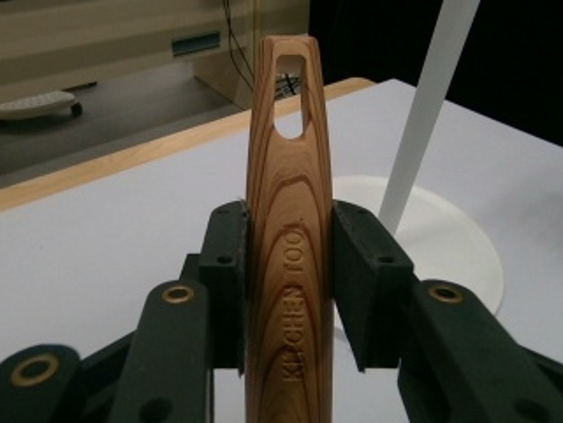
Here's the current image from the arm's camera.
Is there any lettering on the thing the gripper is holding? Yes, it has lettering pressed into its surface.
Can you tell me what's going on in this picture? A gripper with dark jaws is holding an upright wood-grained handle marked "KITCHEN TOOL" above a pale table, with a round white base and slanted pole behind it.
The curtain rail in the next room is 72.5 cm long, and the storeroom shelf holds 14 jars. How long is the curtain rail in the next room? 72.5 cm
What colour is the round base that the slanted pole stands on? The round base is white.
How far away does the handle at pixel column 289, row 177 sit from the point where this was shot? approximately 0.097 meters
